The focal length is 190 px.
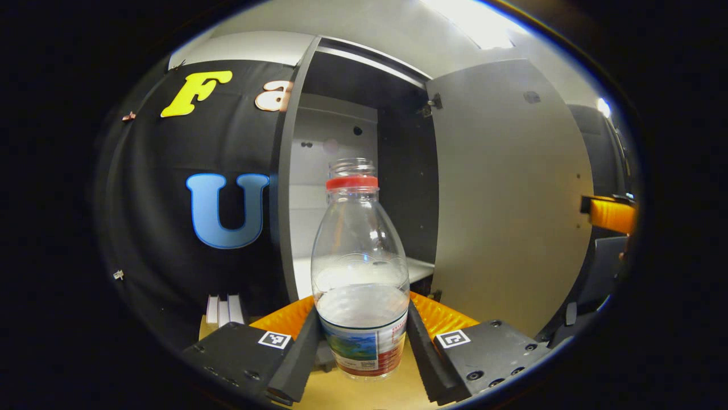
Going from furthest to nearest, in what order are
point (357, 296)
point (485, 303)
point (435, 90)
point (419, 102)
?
1. point (419, 102)
2. point (435, 90)
3. point (485, 303)
4. point (357, 296)

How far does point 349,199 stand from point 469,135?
1.282ft

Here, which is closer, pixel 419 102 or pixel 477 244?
pixel 477 244

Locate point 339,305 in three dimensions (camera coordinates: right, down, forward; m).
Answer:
(-0.013, 0.062, 0.089)

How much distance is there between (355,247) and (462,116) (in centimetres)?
44.4

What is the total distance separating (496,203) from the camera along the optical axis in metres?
0.297

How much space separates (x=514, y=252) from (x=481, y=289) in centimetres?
12.5

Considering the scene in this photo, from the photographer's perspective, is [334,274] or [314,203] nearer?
[334,274]

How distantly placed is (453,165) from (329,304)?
0.418 meters

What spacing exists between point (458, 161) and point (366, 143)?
36.2 cm

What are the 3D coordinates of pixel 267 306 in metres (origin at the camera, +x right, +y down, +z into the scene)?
(-0.385, 0.450, 0.562)

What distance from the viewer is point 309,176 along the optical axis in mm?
532

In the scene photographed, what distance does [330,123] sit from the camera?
0.553 metres

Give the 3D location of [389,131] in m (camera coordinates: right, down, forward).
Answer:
(0.096, -0.310, 0.597)

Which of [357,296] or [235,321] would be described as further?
[235,321]

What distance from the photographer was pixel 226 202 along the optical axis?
50.4 centimetres

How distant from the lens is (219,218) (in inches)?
19.22

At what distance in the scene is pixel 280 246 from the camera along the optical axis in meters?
0.219

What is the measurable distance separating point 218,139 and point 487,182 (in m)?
0.845

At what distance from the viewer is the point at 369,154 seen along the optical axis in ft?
2.087

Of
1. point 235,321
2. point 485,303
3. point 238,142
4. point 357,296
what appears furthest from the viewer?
point 238,142

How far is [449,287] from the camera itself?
1.265 feet

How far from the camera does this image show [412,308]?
0.105 meters
